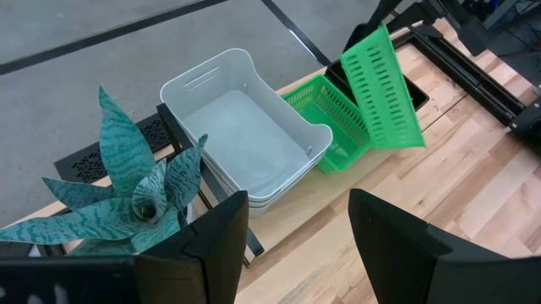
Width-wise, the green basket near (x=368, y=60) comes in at 0.062 metres.
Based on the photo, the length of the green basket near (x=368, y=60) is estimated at 0.145 metres.
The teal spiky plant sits 0.300 metres from the camera.
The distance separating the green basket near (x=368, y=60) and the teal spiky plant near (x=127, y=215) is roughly 0.335 metres.
